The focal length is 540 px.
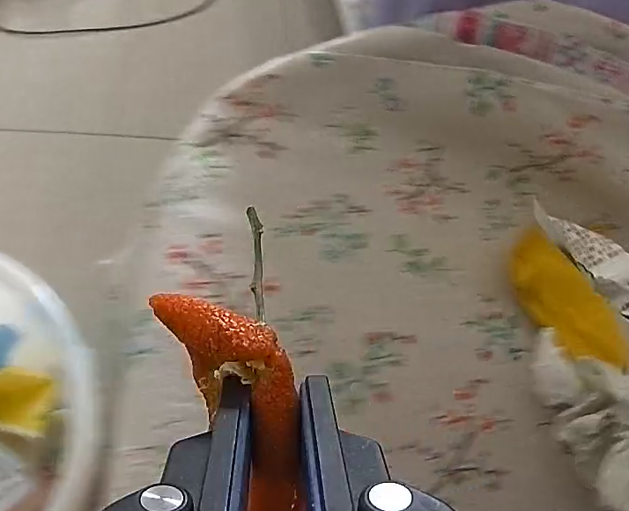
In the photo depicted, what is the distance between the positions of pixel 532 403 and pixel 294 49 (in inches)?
32.16

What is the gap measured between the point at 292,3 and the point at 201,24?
0.718ft

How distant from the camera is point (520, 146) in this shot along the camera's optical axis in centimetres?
32.7

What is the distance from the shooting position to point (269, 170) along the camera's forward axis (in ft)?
1.017

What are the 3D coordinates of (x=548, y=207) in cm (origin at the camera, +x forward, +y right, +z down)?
(36.0, 16.8, -3.4)

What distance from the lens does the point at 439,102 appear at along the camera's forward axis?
12.66 inches

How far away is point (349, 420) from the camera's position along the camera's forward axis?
245 mm

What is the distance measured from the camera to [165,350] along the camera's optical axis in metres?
0.237

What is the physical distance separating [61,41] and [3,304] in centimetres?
71.5

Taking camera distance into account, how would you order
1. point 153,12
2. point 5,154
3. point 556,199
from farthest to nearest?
point 153,12, point 5,154, point 556,199

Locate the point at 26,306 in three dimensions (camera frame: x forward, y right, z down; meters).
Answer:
(0.250, -0.148, 0.026)

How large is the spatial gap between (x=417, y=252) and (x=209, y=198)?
0.122 meters

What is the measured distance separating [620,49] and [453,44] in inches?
4.41

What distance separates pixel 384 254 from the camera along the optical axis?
11.95 inches

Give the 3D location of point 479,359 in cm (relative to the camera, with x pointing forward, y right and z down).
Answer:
(28.4, 9.1, 5.7)

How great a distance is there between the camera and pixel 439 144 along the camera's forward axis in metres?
0.343

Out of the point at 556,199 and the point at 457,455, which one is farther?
the point at 556,199

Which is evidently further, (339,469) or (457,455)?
(457,455)

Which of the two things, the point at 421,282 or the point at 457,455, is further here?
the point at 421,282

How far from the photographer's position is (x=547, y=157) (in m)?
0.327

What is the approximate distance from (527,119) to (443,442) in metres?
0.199

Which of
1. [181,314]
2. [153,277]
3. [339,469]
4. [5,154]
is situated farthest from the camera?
[5,154]

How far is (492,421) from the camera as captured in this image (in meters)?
0.266
